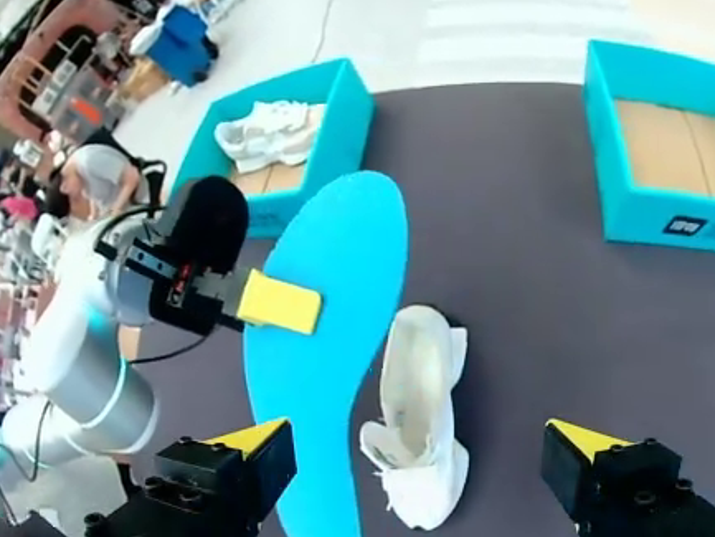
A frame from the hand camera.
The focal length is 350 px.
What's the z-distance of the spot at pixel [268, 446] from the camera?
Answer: Maybe 8.6 centimeters.
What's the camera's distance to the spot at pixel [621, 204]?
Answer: It's roughly 32.1 centimeters from the lens.
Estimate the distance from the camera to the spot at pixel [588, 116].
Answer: It's 45.6 centimeters away.
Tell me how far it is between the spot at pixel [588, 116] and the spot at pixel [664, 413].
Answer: approx 48.8 centimeters
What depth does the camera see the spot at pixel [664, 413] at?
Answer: Close to 29.0 centimeters.
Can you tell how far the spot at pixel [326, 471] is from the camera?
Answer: Somewhere near 16.3 centimeters.
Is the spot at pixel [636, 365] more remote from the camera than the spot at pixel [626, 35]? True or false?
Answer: false
